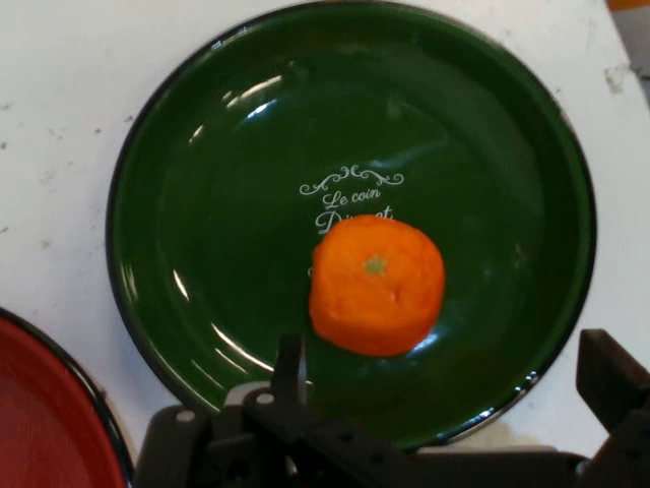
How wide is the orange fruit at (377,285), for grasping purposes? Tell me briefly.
6 centimetres wide.

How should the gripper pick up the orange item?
Gently by its sides, without squeezing hard.

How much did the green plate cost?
Can't tell from the photo.

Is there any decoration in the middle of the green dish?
Yes, it has pale scrollwork and cursive lettering, partly covered.

